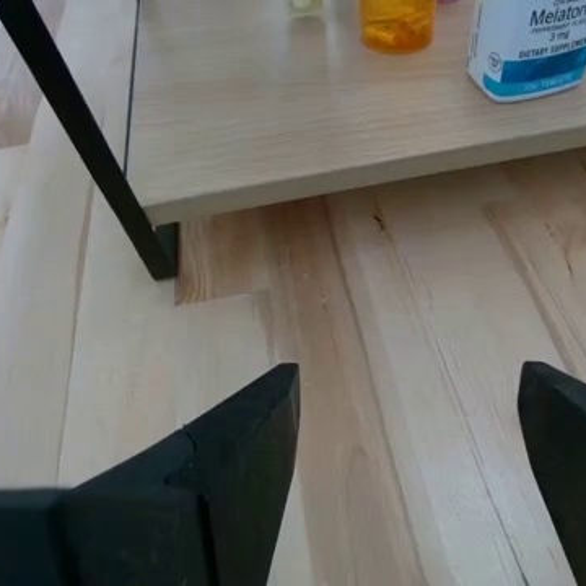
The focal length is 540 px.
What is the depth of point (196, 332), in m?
0.233
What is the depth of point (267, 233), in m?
0.267
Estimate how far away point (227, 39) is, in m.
0.295
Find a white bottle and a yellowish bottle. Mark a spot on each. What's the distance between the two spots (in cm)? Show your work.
White bottle: at (531, 41), depth ≈ 21.8 cm
Yellowish bottle: at (397, 31), depth ≈ 27.1 cm
Difference across the image ≈ 6.0 cm
Depth difference = 27.1 - 21.8 = 5.3 cm
Total distance = √(difference across the image² + depth difference²) = √(6.0² + 5.3²) = 8.0 cm
